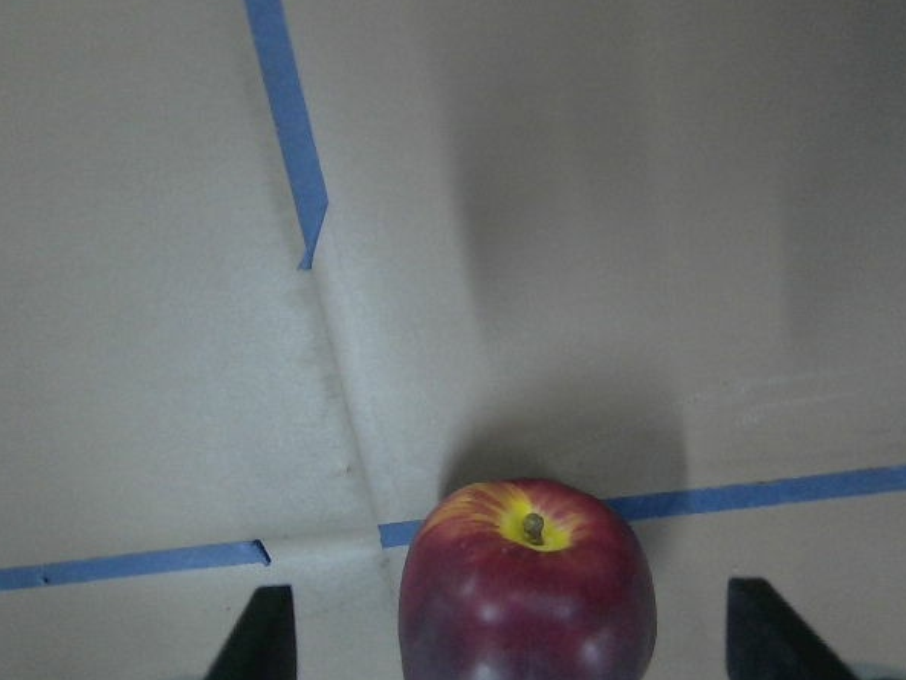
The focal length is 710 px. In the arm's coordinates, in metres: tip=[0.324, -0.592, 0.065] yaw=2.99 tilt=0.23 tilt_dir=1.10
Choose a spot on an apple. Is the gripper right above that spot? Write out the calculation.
Apple: pixel (527, 593)
Going straight down, the gripper lands at: (506, 444)
Error right in the image ≈ 0.005 m
Error up in the image ≈ -0.014 m
Image right, in the arm's axes = (cos(yaw), sin(yaw)) = (cos(2.99), sin(2.99)) = (-0.989, 0.151)
Image up, in the arm's axes = (-sin(yaw), cos(yaw)) = (-0.151, -0.989)
Move = error right × image right + error up × image up = 0.005 × (-0.989, 0.151) + (-0.014) × (-0.151, -0.989) = (-0.003, 0.015) m
Target = tip + move = (0.324, -0.592) + (-0.003, 0.015) = (0.321, -0.577) m
Length of the move = √((-0.003)² + 0.015²) = 0.015 m
Lined up (within 0.02 m)? 0.015 < 0.02, so yes
